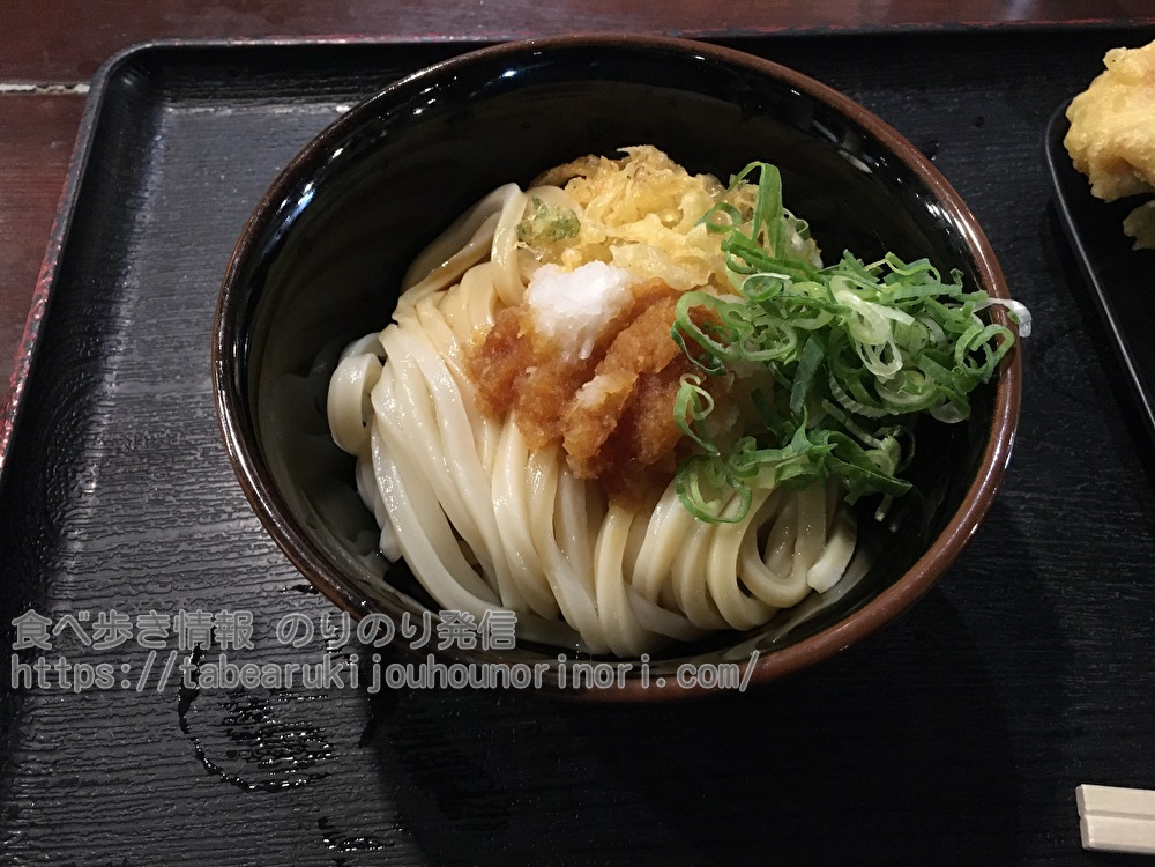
For the log: distance between the surface at (269,265) and the glossy brown bowl rim located at (633,687) (inches)? Digits only.

4.6

Which one is deeper in the image, the glossy brown bowl rim or the surface at (298,179)?

surface at (298,179)

Please report the distance between the lens and the green onion garnish. I need it in inches. Digits only.

9.1

Report the depth value at the bowl of udon noodles located at (617,365). I need it in inches. Digits only.

9.1

